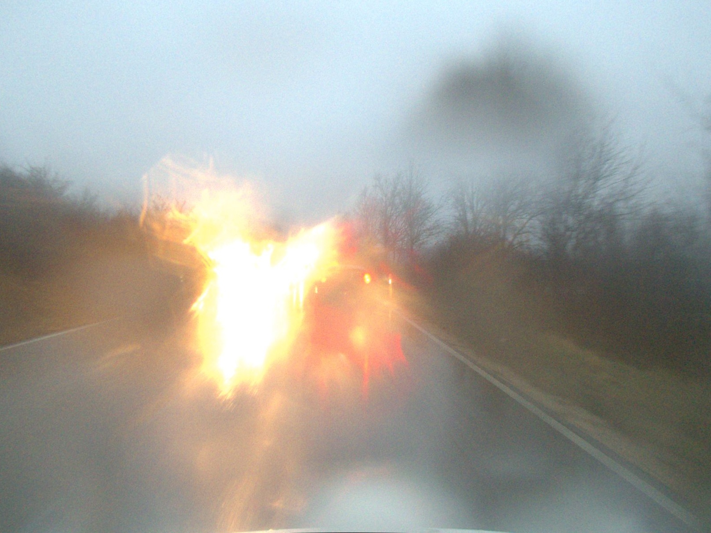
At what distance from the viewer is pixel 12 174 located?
2510cm

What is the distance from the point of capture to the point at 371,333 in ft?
59.2

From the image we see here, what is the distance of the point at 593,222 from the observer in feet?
58.7

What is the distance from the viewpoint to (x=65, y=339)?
13989mm

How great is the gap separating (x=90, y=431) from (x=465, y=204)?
2736cm

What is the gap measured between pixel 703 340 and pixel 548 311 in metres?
8.17

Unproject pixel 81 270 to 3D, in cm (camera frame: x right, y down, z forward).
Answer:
(-1113, 15, 2898)

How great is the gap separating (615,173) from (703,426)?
12700 millimetres

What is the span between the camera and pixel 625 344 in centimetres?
1384

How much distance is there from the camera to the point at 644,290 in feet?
45.2

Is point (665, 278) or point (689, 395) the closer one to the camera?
point (689, 395)

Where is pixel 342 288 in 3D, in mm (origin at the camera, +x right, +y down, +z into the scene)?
(-318, 524, 18178)

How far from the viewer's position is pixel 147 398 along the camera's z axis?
26.4 feet

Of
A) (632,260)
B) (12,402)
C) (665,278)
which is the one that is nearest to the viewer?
(12,402)

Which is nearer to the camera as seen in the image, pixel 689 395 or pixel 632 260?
pixel 689 395

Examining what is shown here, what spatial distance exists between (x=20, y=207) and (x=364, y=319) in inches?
580

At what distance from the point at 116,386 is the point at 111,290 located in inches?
851

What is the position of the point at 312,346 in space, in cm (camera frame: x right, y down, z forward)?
(-107, 190, 1794)

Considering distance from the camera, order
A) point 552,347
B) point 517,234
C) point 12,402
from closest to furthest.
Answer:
1. point 12,402
2. point 552,347
3. point 517,234

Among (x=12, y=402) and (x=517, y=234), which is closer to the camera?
(x=12, y=402)

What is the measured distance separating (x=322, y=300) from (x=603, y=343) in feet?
22.4

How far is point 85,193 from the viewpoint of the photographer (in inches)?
1257

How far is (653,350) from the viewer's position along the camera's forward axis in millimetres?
13074
